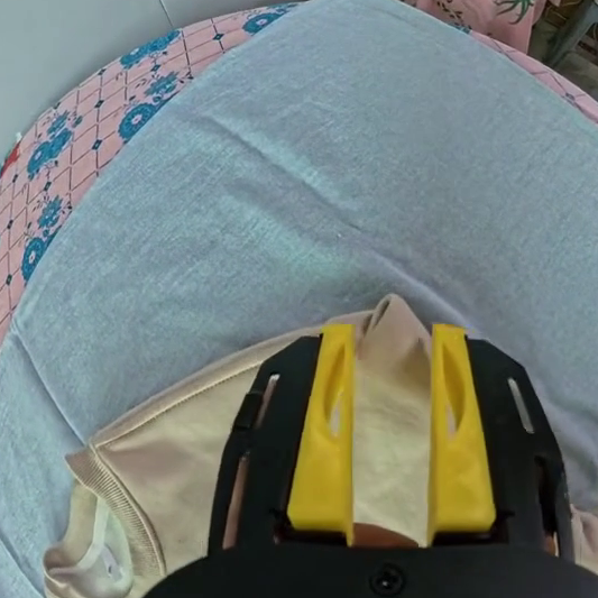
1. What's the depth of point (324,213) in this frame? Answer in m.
That's 0.222m.
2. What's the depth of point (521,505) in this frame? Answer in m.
That's 0.047m.
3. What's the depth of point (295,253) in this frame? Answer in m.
That's 0.218m.
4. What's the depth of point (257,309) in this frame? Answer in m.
That's 0.210m.
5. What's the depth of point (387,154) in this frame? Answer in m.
That's 0.223m.
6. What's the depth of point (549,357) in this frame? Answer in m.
That's 0.160m.
